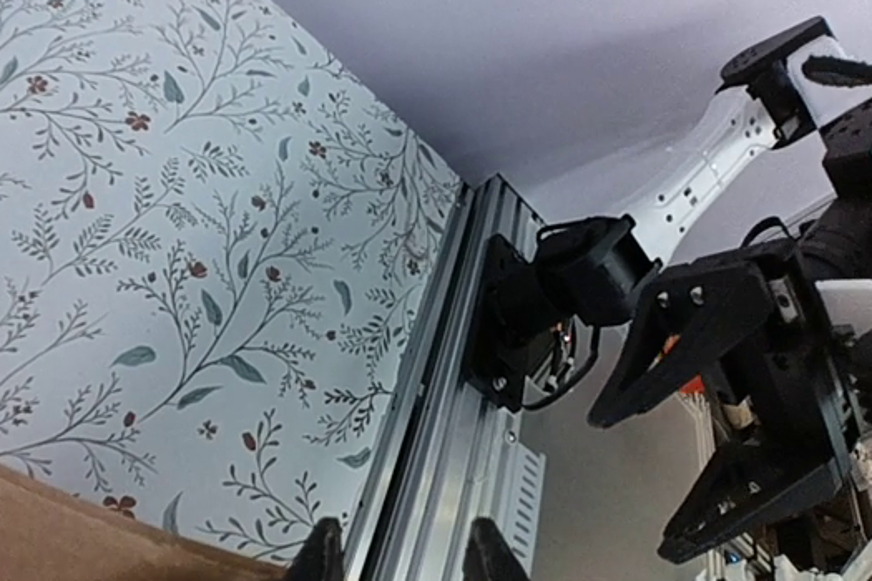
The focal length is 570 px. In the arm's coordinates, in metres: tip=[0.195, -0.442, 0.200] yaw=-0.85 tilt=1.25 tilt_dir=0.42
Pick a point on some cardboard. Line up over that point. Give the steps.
Cardboard: pixel (0, 566)
Going straight down, the gripper lands at: (113, 575)
Offset right in the image ≈ -0.064 m
Offset up in the image ≈ -0.017 m
Image right, in the arm's axes = (cos(yaw), sin(yaw)) = (cos(-0.85), sin(-0.85)) = (0.660, -0.751)
Image up, in the arm's axes = (-sin(yaw), cos(yaw)) = (0.751, 0.660)
Move = offset right × image right + offset up × image up = -0.064 × (0.660, -0.751) + (-0.017) × (0.751, 0.660) = (-0.055, 0.037) m
New position = tip + move = (0.195, -0.442) + (-0.055, 0.037) = (0.140, -0.405) m
Length of the move = √((-0.055)² + 0.037²) = 0.066 m
Lined up before moving (within 0.02 m)? 0.066 ≥ 0.02, so no
